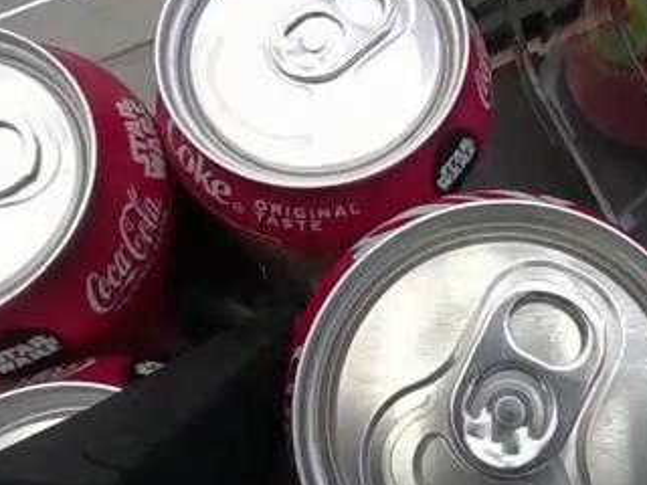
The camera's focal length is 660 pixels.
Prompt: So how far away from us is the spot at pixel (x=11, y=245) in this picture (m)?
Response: Approximately 0.111 metres

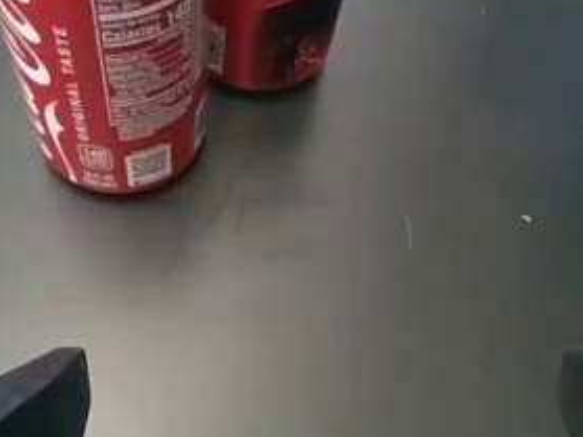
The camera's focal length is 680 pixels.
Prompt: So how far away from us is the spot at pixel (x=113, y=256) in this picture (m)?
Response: Approximately 0.245 metres

